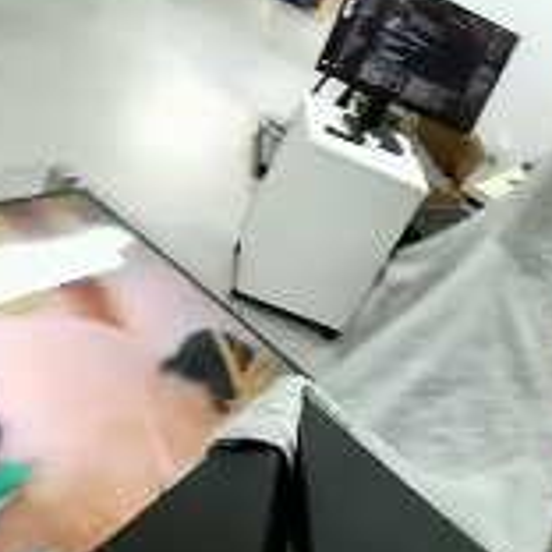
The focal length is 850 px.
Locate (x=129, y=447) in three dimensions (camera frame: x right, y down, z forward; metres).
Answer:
(-0.178, 0.209, 1.029)

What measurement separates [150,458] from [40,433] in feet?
0.436

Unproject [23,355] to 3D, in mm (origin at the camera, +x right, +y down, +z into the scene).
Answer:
(-320, 101, 1078)

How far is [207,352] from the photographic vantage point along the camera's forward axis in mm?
1256

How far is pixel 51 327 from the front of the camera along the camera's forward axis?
1.146m

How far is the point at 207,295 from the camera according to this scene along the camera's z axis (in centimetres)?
138.0

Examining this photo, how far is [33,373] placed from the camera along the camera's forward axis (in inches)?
41.87

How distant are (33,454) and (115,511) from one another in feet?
0.373

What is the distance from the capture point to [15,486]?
35.49 inches

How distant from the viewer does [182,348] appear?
4.050 ft

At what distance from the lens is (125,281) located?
4.314ft

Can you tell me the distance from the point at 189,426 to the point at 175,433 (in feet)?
0.092

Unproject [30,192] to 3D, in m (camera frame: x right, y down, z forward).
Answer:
(-0.401, -0.136, 1.396)

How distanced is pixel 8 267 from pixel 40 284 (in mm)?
51

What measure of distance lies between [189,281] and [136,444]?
40.2cm

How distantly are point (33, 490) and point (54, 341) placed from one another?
262mm

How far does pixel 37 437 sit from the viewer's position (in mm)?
981

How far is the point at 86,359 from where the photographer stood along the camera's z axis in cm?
112.6
